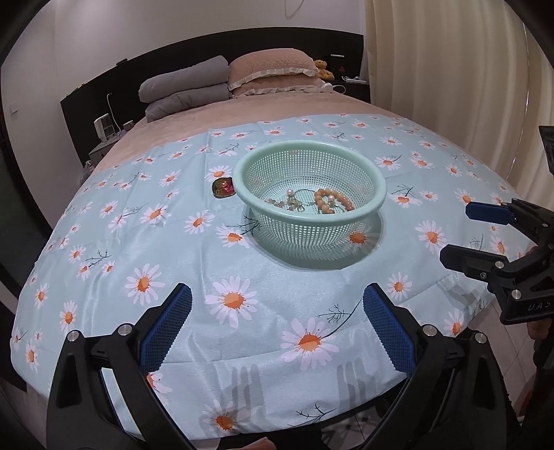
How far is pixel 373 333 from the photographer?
0.195 meters

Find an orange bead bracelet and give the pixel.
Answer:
(334, 200)

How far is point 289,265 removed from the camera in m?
0.258

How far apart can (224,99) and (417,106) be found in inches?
53.00

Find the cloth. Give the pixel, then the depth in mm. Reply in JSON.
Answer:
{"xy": [138, 242], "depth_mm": 299}

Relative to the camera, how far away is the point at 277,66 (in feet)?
3.849

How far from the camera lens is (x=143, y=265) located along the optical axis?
0.264 meters

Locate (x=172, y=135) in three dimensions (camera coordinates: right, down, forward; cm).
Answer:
(-42.3, -36.7, 74.0)

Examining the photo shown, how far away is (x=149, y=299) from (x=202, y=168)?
0.319 metres

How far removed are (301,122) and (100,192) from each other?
68.0cm

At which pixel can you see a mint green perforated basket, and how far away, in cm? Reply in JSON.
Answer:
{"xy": [372, 176], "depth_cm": 28.1}

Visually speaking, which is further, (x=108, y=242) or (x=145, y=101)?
(x=145, y=101)

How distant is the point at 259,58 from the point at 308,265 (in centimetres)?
154.0

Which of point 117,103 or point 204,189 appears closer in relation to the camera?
point 204,189

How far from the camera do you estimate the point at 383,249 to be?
26.4cm

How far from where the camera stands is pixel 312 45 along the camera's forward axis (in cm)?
138.0

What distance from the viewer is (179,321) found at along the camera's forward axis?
92 millimetres

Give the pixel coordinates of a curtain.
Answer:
(450, 69)

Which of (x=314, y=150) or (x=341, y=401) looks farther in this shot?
(x=314, y=150)

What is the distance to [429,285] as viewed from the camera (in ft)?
0.730

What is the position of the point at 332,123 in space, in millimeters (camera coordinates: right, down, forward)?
(186, -340, 639)
